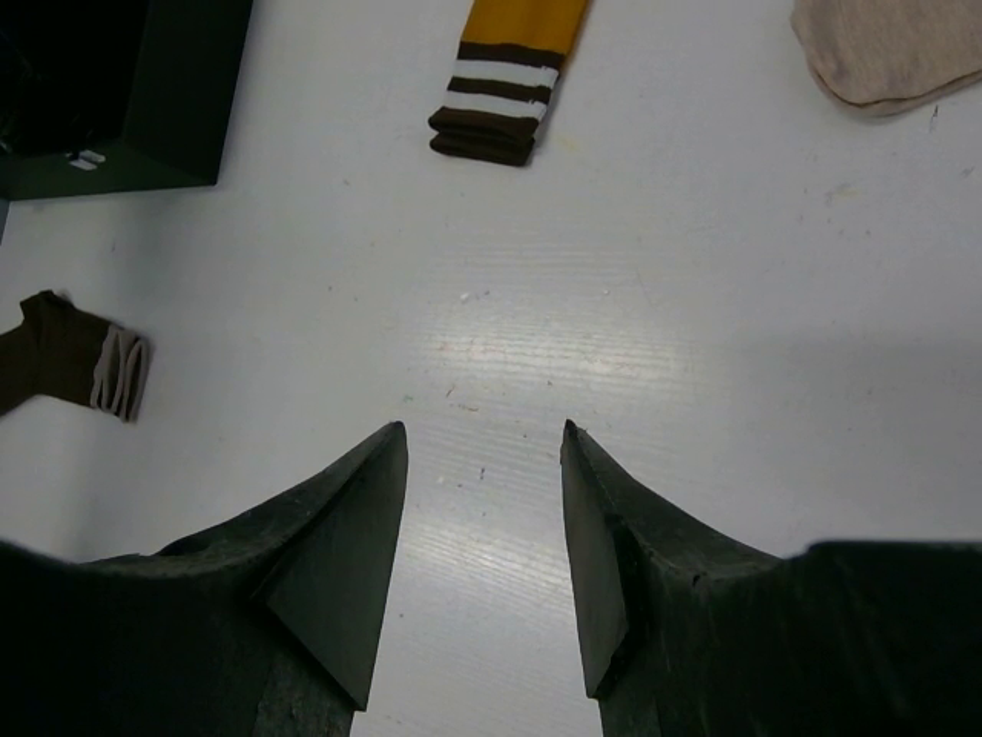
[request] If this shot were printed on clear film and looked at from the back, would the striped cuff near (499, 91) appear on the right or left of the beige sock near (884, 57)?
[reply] right
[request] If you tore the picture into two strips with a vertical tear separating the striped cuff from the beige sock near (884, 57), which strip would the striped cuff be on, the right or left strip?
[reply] left
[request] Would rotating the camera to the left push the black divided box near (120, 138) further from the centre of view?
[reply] no
